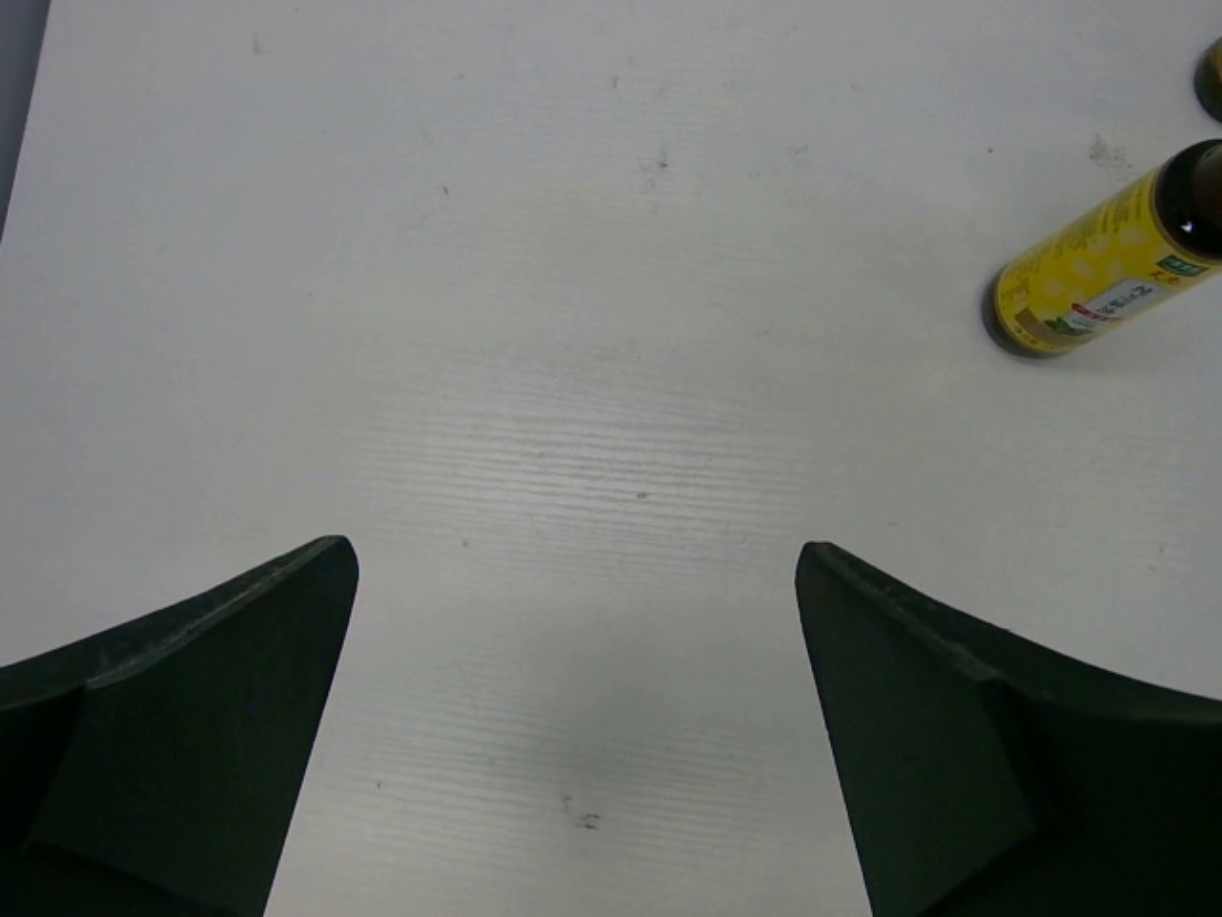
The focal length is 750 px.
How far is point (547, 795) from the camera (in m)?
0.289
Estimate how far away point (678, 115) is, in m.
0.324
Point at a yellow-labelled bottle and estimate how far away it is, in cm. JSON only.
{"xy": [1148, 243], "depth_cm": 21.8}
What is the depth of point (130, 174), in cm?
32.5
